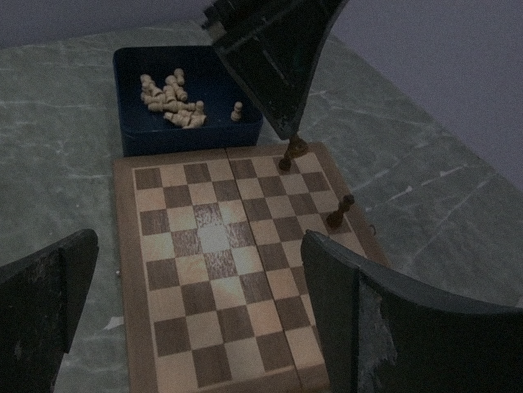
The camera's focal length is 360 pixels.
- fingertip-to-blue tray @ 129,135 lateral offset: 94 mm to the left
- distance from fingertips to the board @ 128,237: 241 mm
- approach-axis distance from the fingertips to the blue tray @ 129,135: 243 mm
